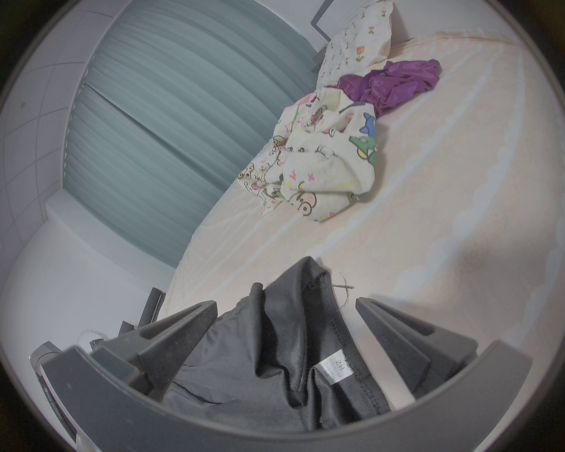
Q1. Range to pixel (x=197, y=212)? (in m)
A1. It's about 1.647 meters away.

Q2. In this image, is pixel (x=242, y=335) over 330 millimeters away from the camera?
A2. no

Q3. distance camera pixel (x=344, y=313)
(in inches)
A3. Close to 4.0 inches.

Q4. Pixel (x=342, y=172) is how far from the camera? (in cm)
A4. Somewhere near 12.5 centimeters.

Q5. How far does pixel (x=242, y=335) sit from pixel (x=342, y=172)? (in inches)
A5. I'd say 7.6 inches.

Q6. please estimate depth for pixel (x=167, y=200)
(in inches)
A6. 58.6 inches or so.

